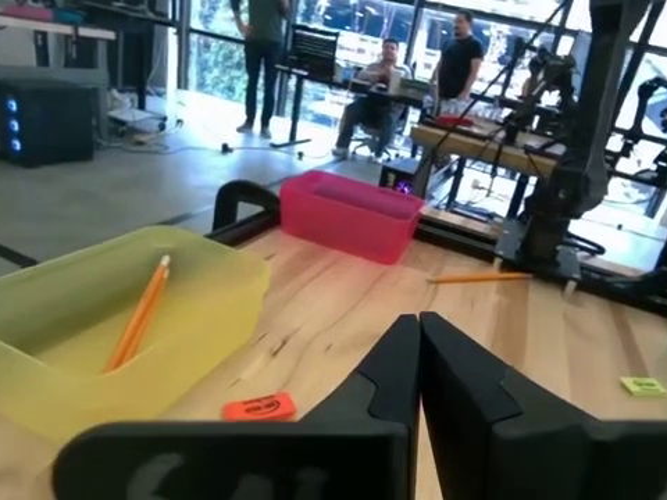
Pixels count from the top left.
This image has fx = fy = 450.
Input: Work out which of pixel (x=484, y=371) and pixel (x=325, y=254) is closer to the camera.
Output: Pixel (x=484, y=371).
Input: Work out which of pixel (x=207, y=399) and pixel (x=250, y=310) is closer to the camera.
Output: Pixel (x=207, y=399).
Input: Work out which of pixel (x=631, y=228) and pixel (x=243, y=29) is closer to the camera.
Output: Pixel (x=631, y=228).
Input: 100 cm: is pixel (x=14, y=249) farther than that from the camera?
Output: Yes.
